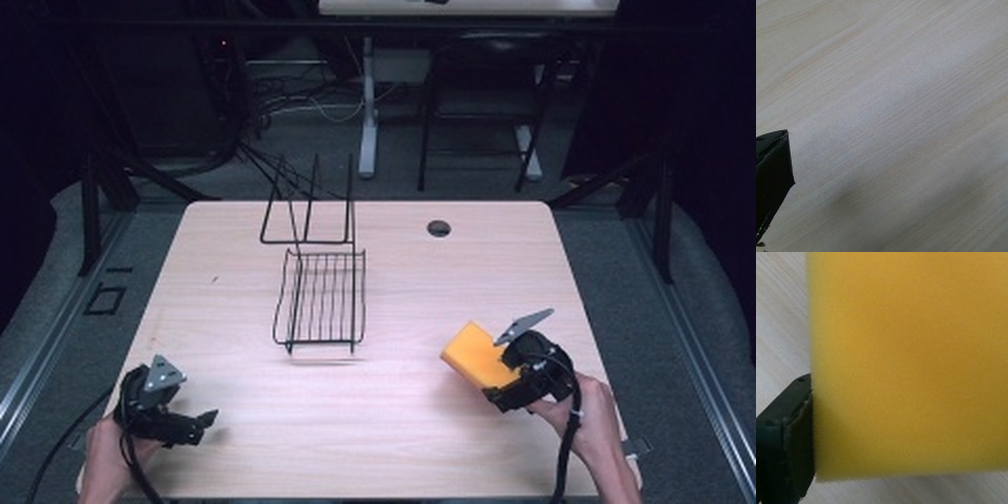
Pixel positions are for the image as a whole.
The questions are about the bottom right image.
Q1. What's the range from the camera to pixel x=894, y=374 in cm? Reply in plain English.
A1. About 7.9 centimeters.

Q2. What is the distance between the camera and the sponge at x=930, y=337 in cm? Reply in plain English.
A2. That's 7.8 centimeters.

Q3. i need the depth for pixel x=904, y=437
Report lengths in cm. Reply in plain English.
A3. Depth: 7.9 centimeters.

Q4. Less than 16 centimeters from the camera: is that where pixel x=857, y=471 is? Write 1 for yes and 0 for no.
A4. 1

